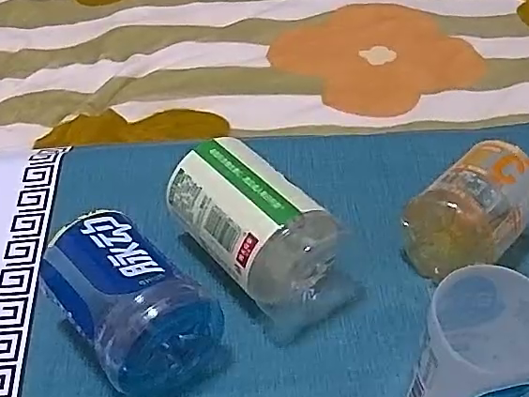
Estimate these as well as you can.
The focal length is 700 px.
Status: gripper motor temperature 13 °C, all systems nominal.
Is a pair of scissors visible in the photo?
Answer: No, it is not.
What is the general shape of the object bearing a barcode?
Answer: Roughly cylindrical.
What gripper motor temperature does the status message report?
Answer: The reported gripper motor temperature is 13 °C.
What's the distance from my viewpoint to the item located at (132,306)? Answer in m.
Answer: It's about 0.321 meters away.
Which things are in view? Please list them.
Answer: Plastic bottles or bottle sections, a translucent cup-like container, a blue mat and a patterned fabric.
